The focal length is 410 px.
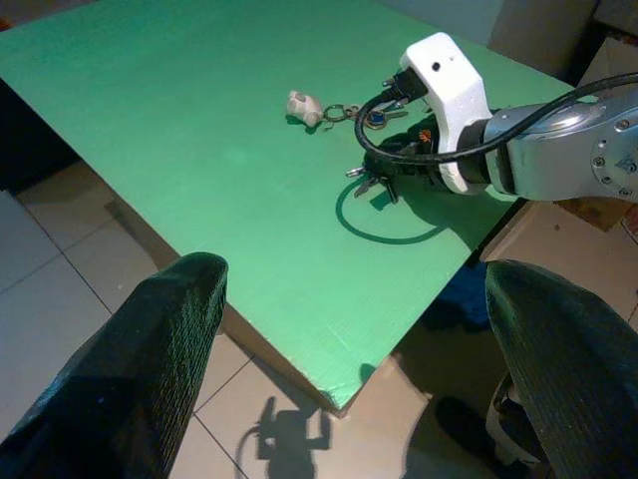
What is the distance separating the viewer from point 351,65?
48.8cm

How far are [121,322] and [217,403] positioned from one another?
2.607 ft

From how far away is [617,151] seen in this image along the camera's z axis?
0.215 metres

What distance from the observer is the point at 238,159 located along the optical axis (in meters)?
0.392

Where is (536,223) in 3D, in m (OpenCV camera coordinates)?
(0.526, -0.045, 0.989)

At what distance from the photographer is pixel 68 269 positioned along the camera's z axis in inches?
35.60

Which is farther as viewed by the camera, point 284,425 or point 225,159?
point 284,425

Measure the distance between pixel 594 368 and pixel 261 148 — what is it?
37.2cm

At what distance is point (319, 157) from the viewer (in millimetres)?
398

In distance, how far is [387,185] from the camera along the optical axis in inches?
14.69

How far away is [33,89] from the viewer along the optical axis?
1.427 feet

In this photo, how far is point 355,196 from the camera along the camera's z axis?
372mm

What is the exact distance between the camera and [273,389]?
79.9 centimetres

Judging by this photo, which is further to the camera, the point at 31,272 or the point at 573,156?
the point at 31,272

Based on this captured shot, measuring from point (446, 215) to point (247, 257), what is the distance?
17.9 cm

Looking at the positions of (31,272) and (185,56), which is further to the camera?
(31,272)

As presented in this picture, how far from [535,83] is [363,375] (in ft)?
1.378

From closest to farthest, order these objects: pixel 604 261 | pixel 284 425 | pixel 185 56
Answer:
pixel 185 56, pixel 284 425, pixel 604 261

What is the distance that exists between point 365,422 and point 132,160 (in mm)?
633

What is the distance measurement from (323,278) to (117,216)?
84.0 cm

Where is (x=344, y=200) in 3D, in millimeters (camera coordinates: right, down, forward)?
(19, -37, 369)

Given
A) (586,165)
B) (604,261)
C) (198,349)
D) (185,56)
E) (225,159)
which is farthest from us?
(604,261)

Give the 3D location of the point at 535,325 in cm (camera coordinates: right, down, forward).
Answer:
(4.1, 1.6, 7.8)
